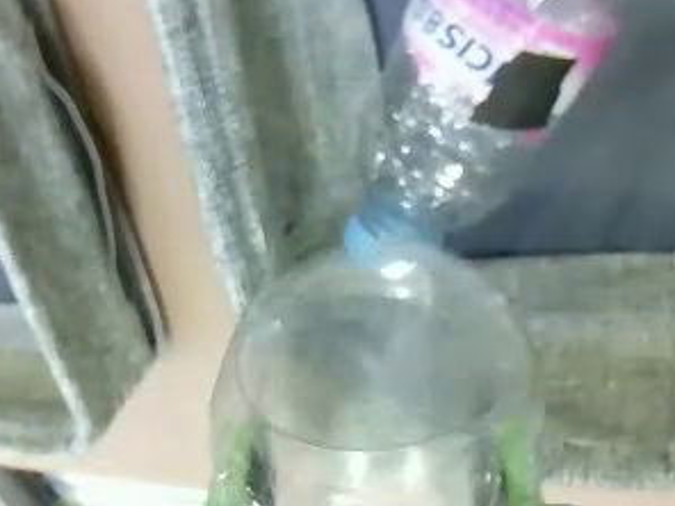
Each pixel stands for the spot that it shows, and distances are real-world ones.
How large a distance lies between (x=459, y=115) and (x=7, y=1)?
174 mm

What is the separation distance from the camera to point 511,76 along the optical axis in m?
0.22

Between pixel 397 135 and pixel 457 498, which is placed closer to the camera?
pixel 457 498

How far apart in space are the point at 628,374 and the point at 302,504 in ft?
0.68

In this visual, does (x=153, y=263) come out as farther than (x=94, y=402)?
Yes

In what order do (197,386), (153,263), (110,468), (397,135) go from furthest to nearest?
(110,468) > (197,386) > (153,263) > (397,135)

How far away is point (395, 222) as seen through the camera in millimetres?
265

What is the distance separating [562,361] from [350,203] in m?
0.10

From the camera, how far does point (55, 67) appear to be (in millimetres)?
315

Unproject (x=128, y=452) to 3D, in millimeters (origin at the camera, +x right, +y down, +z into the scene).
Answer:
(-118, 114, 459)

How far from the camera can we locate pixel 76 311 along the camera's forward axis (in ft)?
1.06

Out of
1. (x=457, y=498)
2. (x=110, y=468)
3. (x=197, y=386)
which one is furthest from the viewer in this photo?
(x=110, y=468)

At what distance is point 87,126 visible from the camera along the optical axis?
0.34 meters

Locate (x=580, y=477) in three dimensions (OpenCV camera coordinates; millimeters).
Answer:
(79, 72, 257)

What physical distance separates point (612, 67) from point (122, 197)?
0.685ft

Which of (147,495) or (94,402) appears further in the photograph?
(147,495)

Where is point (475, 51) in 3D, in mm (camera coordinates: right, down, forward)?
(37, -54, 218)

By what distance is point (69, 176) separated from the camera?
0.32m

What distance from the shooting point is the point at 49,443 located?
0.35 meters

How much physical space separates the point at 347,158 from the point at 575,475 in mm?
135

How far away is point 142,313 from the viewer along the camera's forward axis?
14.77 inches

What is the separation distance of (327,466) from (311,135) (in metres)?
0.19

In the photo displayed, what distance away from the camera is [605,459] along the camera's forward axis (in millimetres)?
257
